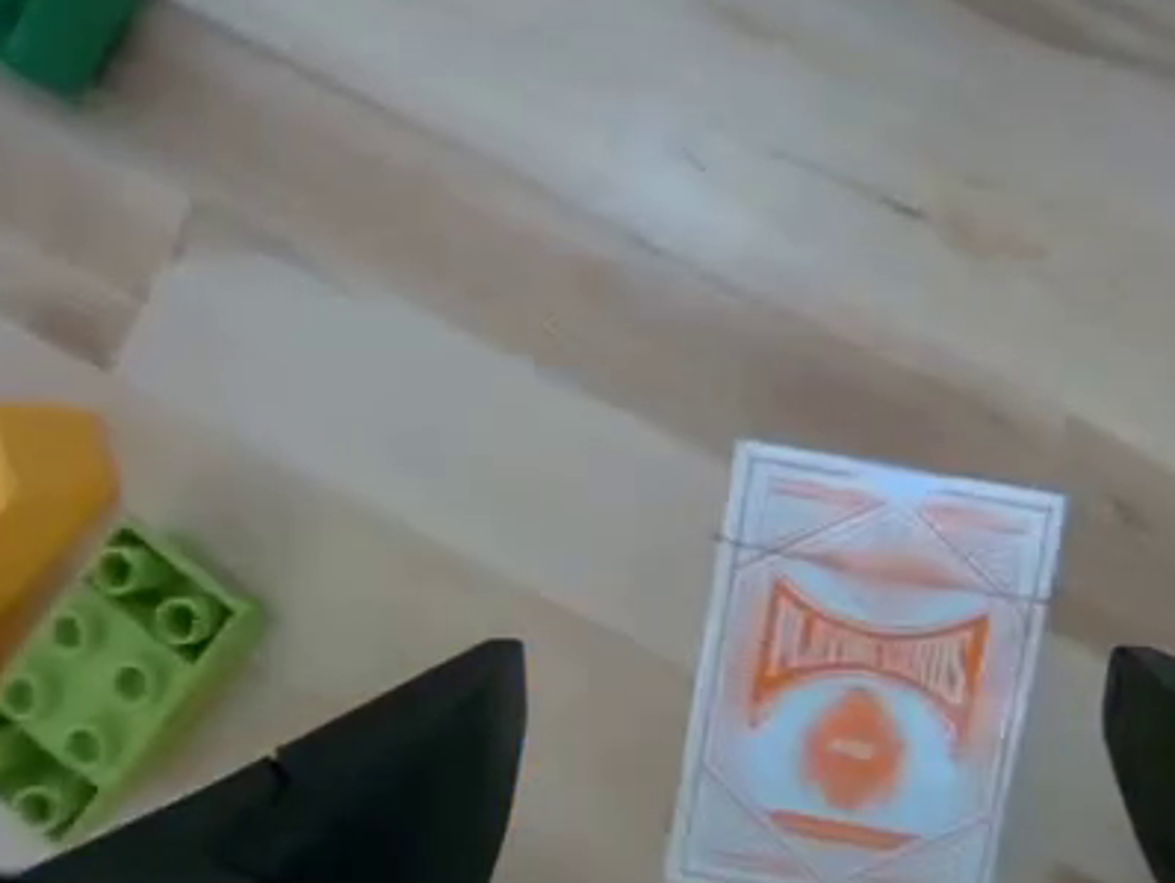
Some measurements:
**If the light-green block near (104, 686) had been mistakenly moved to exactly where the pink-and-white card near (875, 677) is, which way would it need to go back in the image, left or right?**
Left

**False or true: from the camera, it is false that the light-green block near (104, 686) is left of the pink-and-white card near (875, 677)?**
False

